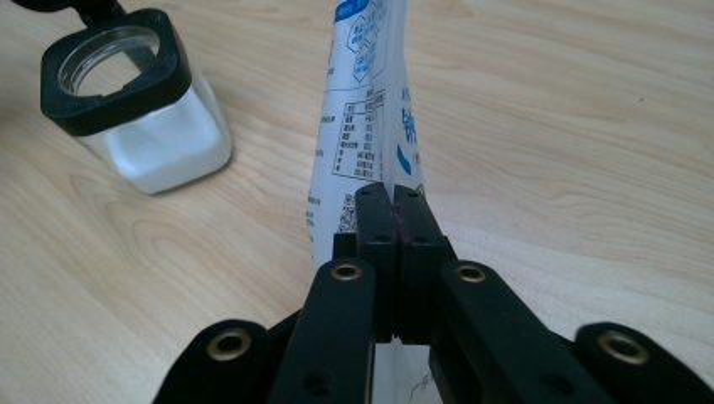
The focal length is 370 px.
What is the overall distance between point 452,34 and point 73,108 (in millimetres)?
263

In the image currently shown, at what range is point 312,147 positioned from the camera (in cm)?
25.5

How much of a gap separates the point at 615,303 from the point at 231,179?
235 millimetres

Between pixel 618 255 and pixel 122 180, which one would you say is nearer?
pixel 618 255

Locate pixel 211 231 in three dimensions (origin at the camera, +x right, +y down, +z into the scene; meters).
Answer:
(-0.091, 0.019, 0.230)

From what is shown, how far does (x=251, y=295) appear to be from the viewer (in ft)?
0.678

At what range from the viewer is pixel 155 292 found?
0.214 metres

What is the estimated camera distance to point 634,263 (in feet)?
0.630

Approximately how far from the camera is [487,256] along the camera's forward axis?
0.203 m

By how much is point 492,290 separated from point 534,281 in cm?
14.6

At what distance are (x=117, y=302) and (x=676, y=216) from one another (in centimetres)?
32.3

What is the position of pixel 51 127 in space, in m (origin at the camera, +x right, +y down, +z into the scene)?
(-0.249, -0.061, 0.296)

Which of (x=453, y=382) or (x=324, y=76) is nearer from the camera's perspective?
(x=453, y=382)

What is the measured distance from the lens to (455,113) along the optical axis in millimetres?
255

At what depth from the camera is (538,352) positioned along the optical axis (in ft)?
0.173

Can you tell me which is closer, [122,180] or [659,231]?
[659,231]

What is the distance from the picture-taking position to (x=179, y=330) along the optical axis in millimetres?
201

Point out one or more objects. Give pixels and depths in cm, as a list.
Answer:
- crinkled white-and-blue printed pouch [371,108]: 12.8 cm
